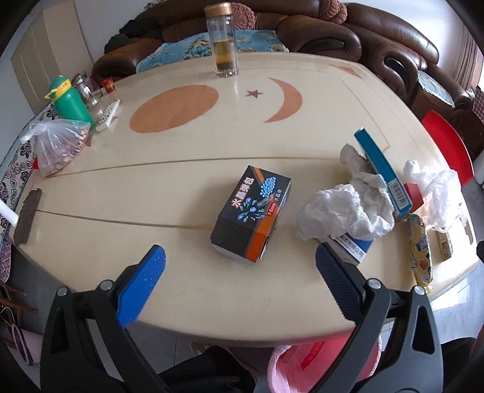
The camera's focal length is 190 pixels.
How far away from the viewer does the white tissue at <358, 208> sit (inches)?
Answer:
5.0 in
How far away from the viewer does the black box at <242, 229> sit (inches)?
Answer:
6.5 in
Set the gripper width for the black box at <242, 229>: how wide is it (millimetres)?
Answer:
50 mm
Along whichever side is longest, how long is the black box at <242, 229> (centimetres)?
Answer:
9.6 cm
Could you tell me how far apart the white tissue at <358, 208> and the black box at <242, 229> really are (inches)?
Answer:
4.0 in
